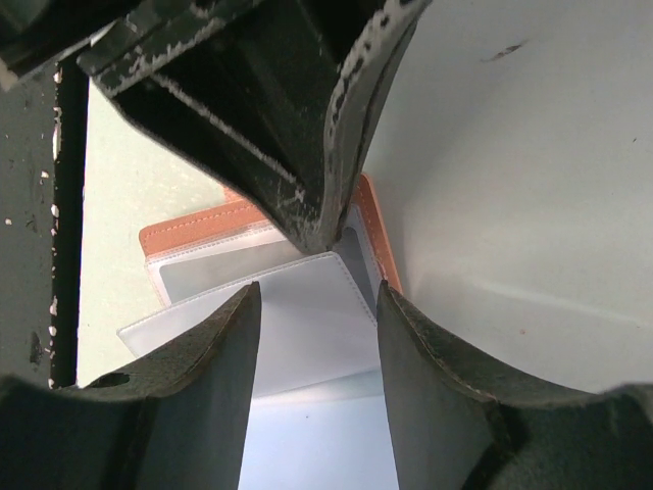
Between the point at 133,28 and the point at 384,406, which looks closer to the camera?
the point at 133,28

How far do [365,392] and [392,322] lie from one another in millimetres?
74

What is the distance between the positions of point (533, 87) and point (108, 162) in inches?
6.93

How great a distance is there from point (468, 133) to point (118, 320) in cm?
18.2

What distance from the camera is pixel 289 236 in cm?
14.4

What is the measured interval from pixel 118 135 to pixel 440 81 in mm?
139

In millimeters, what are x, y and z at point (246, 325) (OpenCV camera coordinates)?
(-22, 22, 118)

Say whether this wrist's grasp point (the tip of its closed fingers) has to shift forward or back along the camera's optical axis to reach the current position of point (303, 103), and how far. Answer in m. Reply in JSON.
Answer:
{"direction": "back", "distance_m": 0.053}

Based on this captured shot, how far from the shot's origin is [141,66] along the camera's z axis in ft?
0.293

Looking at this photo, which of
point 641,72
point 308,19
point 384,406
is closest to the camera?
point 308,19

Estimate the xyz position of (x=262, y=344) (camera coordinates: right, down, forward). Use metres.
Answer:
(-0.025, 0.039, 0.172)

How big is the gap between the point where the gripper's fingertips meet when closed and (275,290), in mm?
19

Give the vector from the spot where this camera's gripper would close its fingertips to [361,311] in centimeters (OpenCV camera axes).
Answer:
(1.6, 0.7, 0.9)

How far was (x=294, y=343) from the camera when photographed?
168mm

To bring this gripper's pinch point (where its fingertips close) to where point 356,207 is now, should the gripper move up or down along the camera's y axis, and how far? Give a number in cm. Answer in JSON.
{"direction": "up", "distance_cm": 3.0}

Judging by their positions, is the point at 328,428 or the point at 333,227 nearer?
the point at 333,227

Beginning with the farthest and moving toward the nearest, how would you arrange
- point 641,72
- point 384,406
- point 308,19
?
point 384,406 → point 641,72 → point 308,19

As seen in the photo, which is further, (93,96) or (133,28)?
(93,96)

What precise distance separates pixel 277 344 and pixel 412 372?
87 millimetres

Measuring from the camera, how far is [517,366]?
0.531 feet

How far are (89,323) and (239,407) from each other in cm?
15.3

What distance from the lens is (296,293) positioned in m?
0.160

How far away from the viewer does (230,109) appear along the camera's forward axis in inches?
4.11

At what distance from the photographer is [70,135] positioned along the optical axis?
20.3cm

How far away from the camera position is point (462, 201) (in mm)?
155

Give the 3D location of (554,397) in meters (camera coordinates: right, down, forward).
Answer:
(0.032, 0.021, 0.061)

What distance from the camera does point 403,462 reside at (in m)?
0.102
